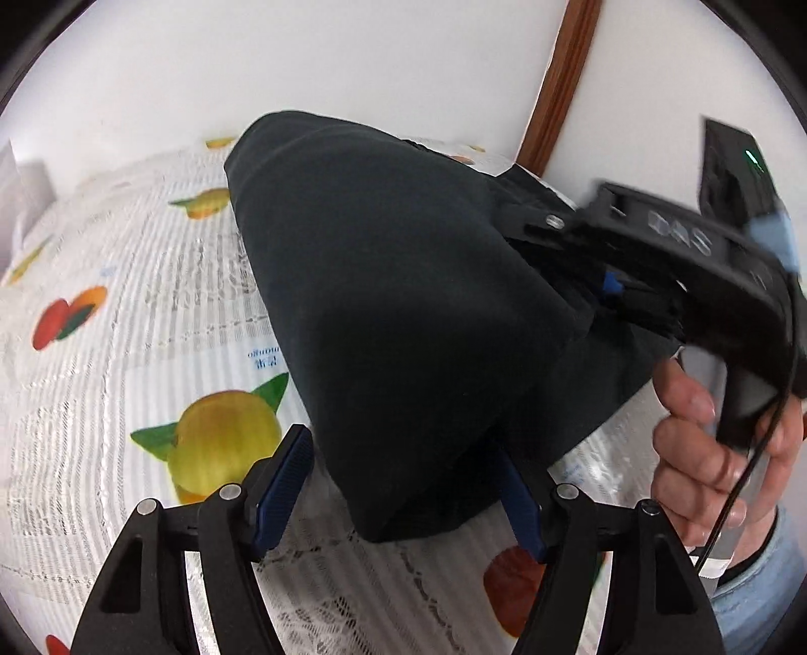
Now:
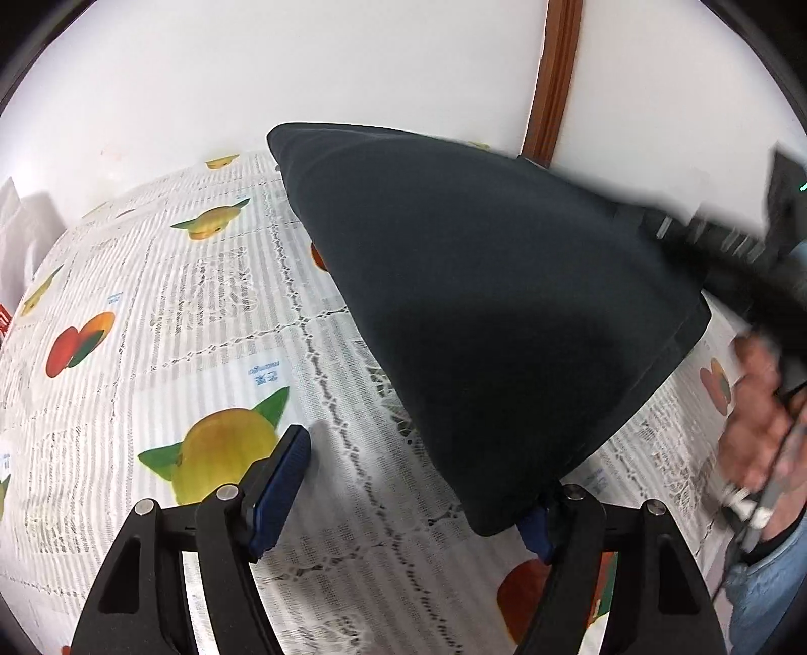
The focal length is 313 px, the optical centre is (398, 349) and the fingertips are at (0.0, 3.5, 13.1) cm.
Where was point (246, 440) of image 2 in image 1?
[245, 423]
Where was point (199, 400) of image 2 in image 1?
[196, 380]
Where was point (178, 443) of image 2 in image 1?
[173, 422]
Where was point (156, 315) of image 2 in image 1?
[151, 292]
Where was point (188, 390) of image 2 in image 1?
[184, 370]
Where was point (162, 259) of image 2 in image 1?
[158, 236]
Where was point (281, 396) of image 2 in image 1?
[281, 381]
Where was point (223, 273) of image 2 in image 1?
[222, 255]
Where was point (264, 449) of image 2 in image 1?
[263, 433]
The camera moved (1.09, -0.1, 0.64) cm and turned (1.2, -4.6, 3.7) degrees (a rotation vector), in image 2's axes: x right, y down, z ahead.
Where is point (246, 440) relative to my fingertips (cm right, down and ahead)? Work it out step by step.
In image 1: (245, 423)
Lens distortion: noticeable, but triangulation still works here
With the camera's turn undone = (245, 423) rotated by (-1.2, 4.6, -3.7) degrees = (279, 436)
Parallax in x = 279 - 246 = 33 px
Pixels from centre = 279 - 398 = -119 px
Depth = (focal length * move right - pixels from centre * move ahead) / parallax = (313 * 1.09 - (-119) * 0.64) / 33 = (341.17 - (-76.16)) / 33 = 417.33 / 33 = 12.6 cm
Right of the camera: about -7.0 cm
Down from the camera: about 4.2 cm
From the fingertips = (right, down, depth) - fingertips = (-7.0, 4.2, 12.6) - (0.0, 3.5, 13.1) = (-7.0, 0.7, -0.5) cm
Would the fingertips close on that exact spot? no
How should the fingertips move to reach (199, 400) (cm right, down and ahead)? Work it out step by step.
In image 1: (196, 380)
Lens distortion: noticeable, but triangulation still works here
With the camera's turn undone = (196, 380) rotated by (-1.2, 4.6, -3.7) degrees = (232, 397)
Parallax in x = 232 - 199 = 33 px
Pixels from centre = 232 - 398 = -166 px
Depth = (focal length * move right - pixels from centre * move ahead) / parallax = (313 * 1.09 - (-166) * 0.64) / 33 = (341.17 - (-106.24)) / 33 = 447.41 / 33 = 13.6 cm
Right of the camera: about -10.3 cm
Down from the camera: about 2.6 cm
From the fingertips = (right, down, depth) - fingertips = (-10.3, 2.6, 13.6) - (0.0, 3.5, 13.1) = (-10.3, -0.9, 0.5) cm
Would the fingertips close on that exact spot? no
